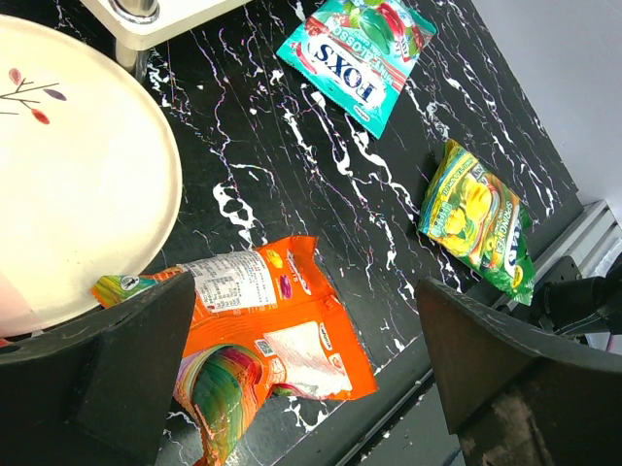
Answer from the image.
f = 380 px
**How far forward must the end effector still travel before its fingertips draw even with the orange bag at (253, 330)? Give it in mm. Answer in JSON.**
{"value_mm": 23}

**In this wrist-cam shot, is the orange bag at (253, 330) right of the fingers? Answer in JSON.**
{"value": false}

